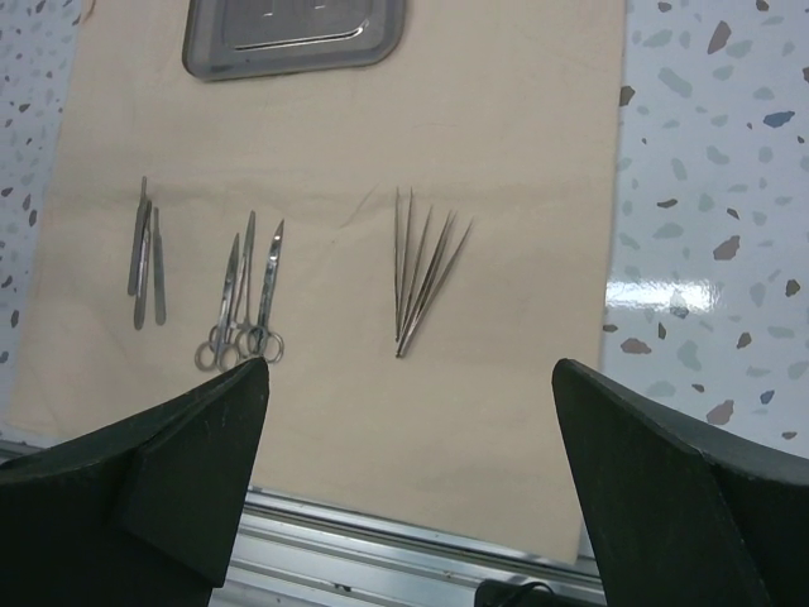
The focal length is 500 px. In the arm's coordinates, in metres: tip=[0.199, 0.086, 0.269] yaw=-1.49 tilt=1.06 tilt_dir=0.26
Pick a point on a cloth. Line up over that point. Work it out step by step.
Cloth: pixel (489, 110)
Spot straight below the gripper: (512, 383)
Offset right in the image ≈ -0.011 m
Offset up in the image ≈ 0.231 m
Image right, in the arm's axes = (cos(yaw), sin(yaw)) = (cos(-1.49), sin(-1.49)) = (0.081, -0.997)
Image up, in the arm's axes = (-sin(yaw), cos(yaw)) = (0.997, 0.081)
Move = offset right * image right + offset up * image up = -0.011 * (0.081, -0.997) + 0.231 * (0.997, 0.081) = (0.229, 0.030) m
Target = tip + move = (0.199, 0.086) + (0.229, 0.030) = (0.428, 0.116) m
Length of the move = sqrt(0.229^2 + 0.030^2) = 0.231 m
Already lined up (within 0.02 m)? 0.231 >= 0.02, so no
